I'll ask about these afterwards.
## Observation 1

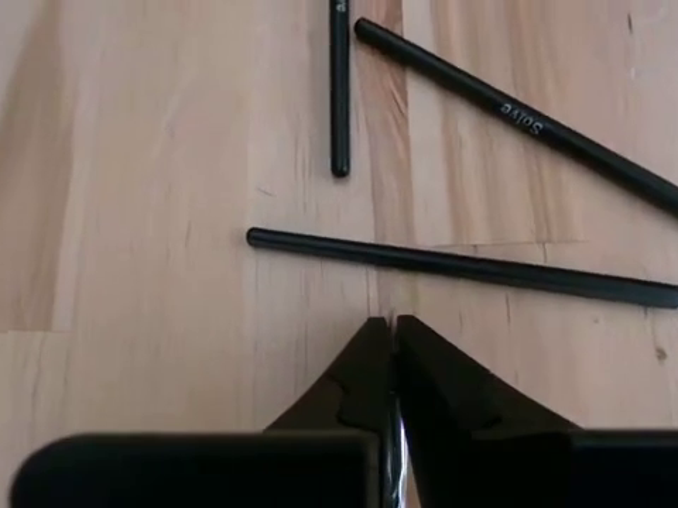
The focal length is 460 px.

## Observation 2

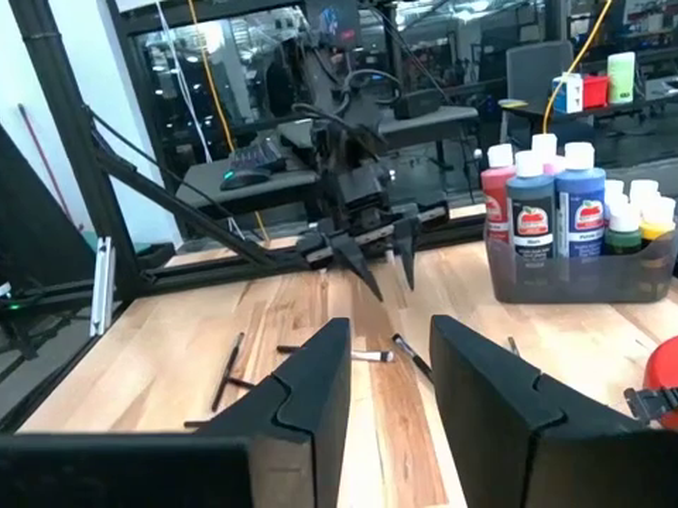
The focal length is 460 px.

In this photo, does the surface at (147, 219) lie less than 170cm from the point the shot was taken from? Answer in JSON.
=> {"value": false}
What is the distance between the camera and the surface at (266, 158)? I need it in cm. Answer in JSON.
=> {"value_cm": 121.8}
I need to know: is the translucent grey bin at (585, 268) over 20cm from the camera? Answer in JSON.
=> {"value": true}
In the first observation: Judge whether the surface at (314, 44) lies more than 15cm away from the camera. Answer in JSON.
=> {"value": false}
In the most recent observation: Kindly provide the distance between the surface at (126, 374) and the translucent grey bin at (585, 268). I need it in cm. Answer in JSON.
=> {"value_cm": 52.4}
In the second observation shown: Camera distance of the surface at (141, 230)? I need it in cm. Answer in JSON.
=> {"value_cm": 310.3}
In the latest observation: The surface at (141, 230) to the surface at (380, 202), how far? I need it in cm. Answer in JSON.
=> {"value_cm": 292.7}
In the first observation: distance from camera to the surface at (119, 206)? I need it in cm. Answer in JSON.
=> {"value_cm": 10.7}
